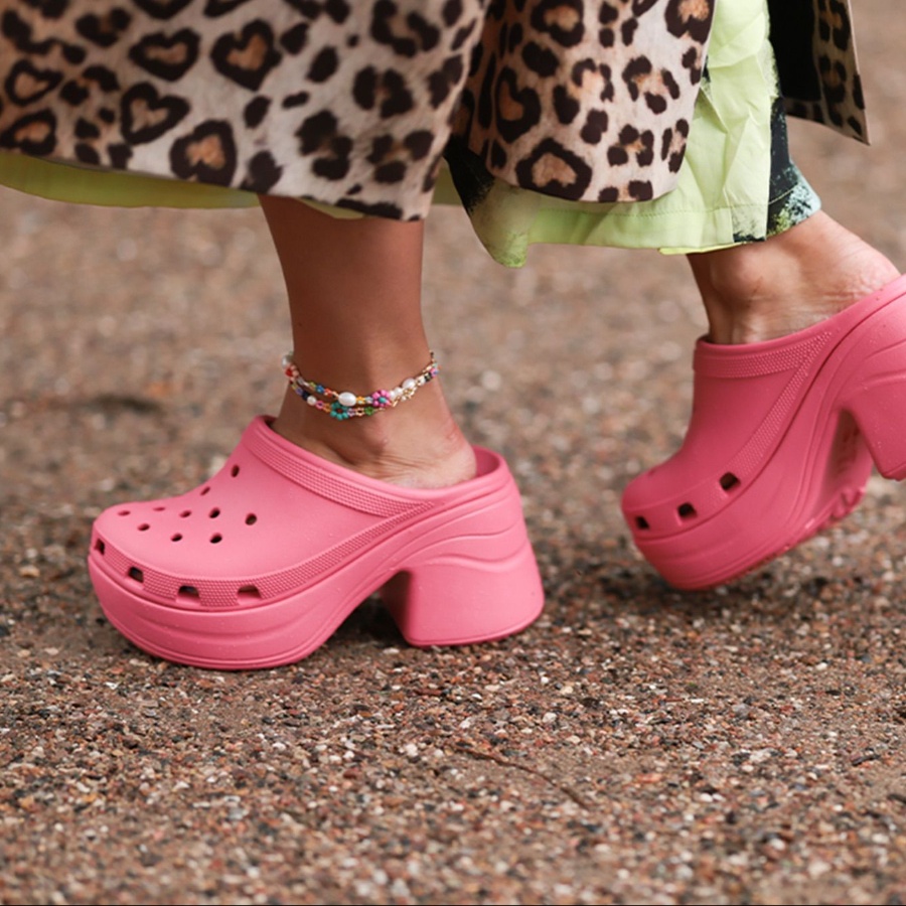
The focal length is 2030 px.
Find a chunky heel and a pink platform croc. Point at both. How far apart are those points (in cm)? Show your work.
Chunky heel: at (466, 599), depth ≈ 113.7 cm
Pink platform croc: at (310, 558), depth ≈ 110.3 cm
Offset across the image ≈ 8.8 cm
Depth offset = 113.7 - 110.3 = 3.4 cm
Total distance = sqrt(offset across the image^2 + depth offset^2) = sqrt(8.8^2 + 3.4^2) = 9.4 cm
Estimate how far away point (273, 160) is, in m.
0.952
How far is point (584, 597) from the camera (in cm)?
122.5
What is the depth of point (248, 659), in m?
1.109
